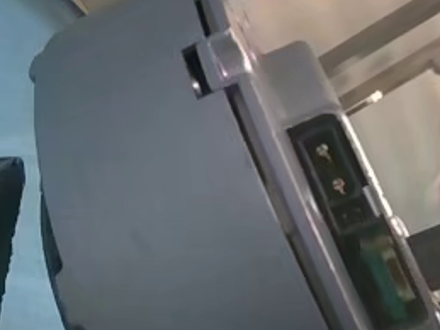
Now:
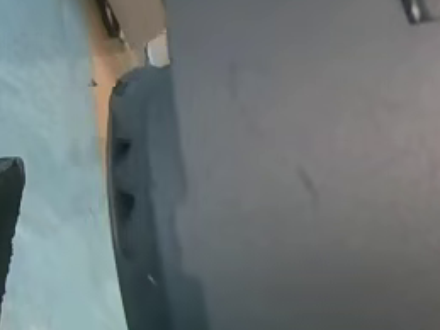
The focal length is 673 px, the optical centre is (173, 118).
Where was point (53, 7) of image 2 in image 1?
hidden
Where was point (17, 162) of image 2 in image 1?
on the gripper
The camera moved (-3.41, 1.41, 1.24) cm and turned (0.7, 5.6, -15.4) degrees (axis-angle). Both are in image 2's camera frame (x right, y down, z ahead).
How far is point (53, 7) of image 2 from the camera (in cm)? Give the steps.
Match in image 1: hidden, so can't triangulate
Estimated depth ≈ 50.1 cm
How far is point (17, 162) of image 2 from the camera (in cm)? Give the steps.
Match in image 1: it moves with the camera, so can't triangulate
Estimated depth ≈ 10.5 cm
